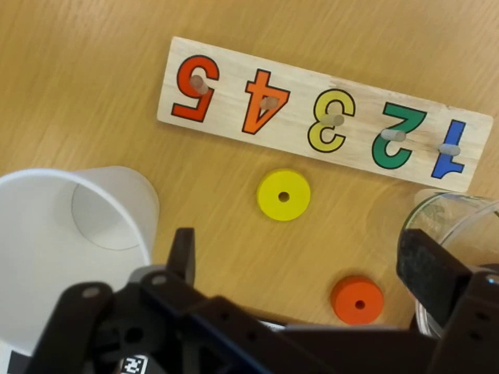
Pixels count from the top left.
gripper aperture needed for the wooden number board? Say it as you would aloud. five centimetres
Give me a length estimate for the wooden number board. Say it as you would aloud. twenty-two centimetres
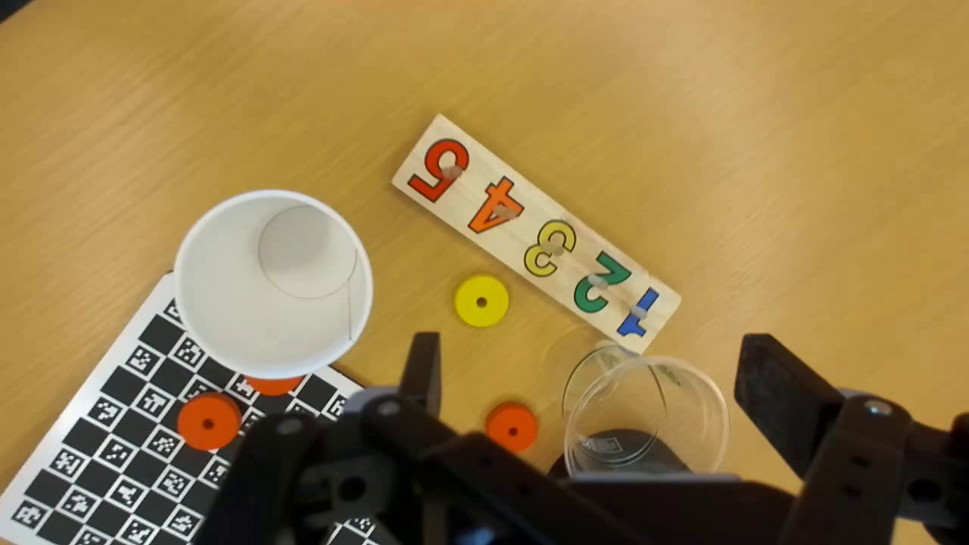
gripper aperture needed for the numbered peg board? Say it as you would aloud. five centimetres
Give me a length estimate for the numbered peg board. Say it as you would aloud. twenty-two centimetres
